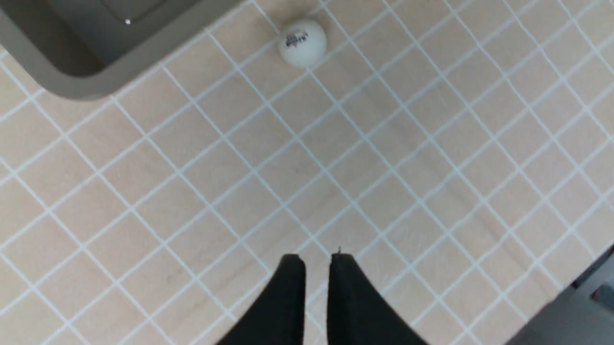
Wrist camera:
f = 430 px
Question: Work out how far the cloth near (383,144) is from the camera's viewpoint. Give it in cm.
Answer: ~38.6 cm

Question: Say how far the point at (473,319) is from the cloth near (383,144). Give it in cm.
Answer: ~17.7 cm

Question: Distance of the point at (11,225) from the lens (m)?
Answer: ~0.331 m

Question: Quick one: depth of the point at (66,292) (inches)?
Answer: ~13.2 in

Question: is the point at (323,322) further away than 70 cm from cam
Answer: No

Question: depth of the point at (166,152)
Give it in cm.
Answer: ~35.3 cm

